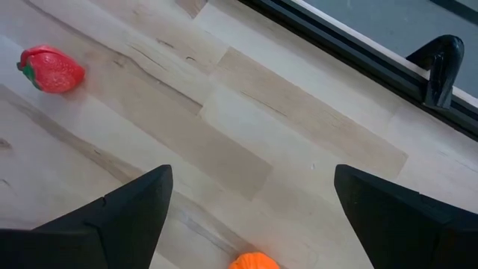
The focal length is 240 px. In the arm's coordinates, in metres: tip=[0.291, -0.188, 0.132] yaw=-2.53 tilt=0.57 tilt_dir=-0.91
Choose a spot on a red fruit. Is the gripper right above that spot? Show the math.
Red fruit: at (52, 70)
Where the gripper would land: (253, 180)
Gap right in the picture ≈ -0.193 m
Gap up in the picture ≈ 0.101 m
Picture right, in the arm's axes = (cos(yaw), sin(yaw)) = (cos(-2.53), sin(-2.53)) = (-0.819, -0.574)
Picture up, in the arm's axes = (-sin(yaw), cos(yaw)) = (0.574, -0.819)
Move = gap right · picture right + gap up · picture up = -0.193 · (-0.819, -0.574) + 0.101 · (0.574, -0.819) = (0.216, 0.028) m
Goal = tip + move = (0.291, -0.188) + (0.216, 0.028) = (0.507, -0.160) m
Length of the move = √(0.216² + 0.028²) = 0.218 m
Lined up (within 0.02 m)? 0.218 ≥ 0.02, so no
